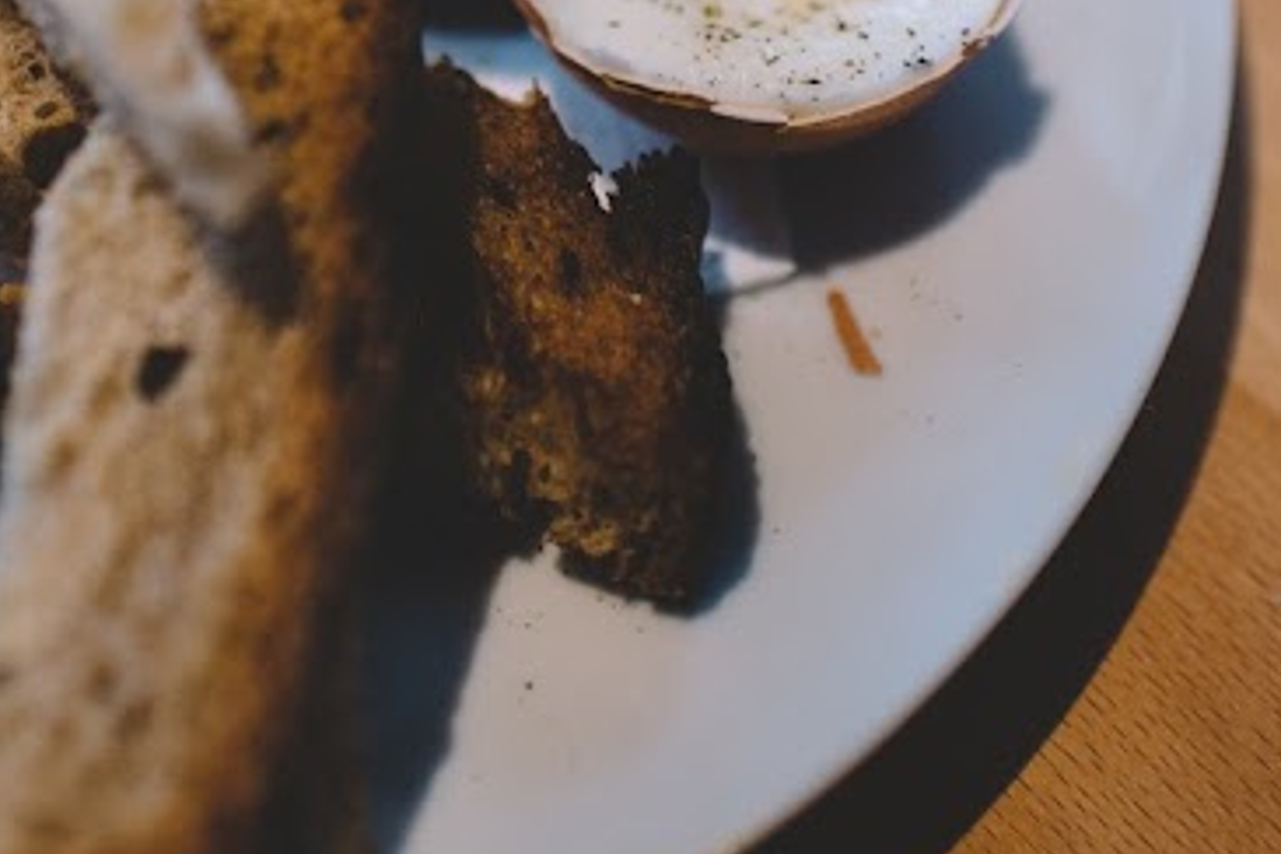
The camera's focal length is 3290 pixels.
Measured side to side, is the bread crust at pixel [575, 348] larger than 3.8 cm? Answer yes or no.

no

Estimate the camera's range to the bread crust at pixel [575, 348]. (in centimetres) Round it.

22 cm

